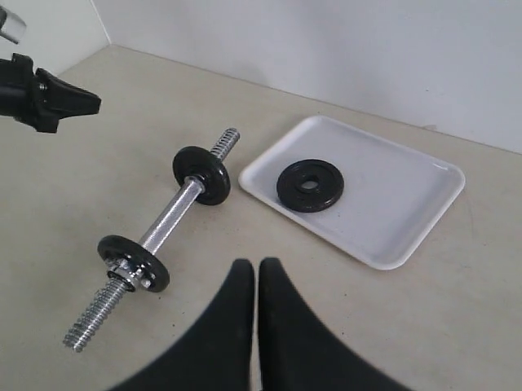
If the gripper was sweeping leftward in the camera view to line up with the dumbbell bar at (167, 222) and stopped now, which describes its error, stopped short or overshot? Answer: stopped short
Which direction, right or left, would you tug the dumbbell bar at (167, 222) to get it nearer the middle of the image? Answer: right
